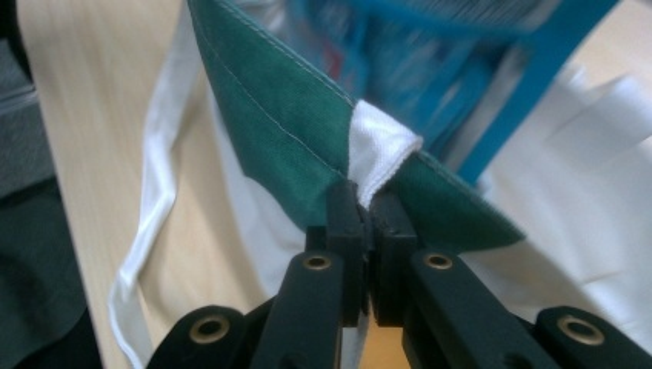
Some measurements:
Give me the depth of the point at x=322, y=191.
13.6 cm

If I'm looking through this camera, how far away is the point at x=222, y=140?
26.4 cm

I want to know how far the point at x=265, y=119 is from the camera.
15.2 cm

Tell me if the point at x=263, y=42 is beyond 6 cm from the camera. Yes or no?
Yes

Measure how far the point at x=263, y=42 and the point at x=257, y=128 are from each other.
4.8 cm

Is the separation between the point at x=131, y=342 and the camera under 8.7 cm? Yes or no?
No

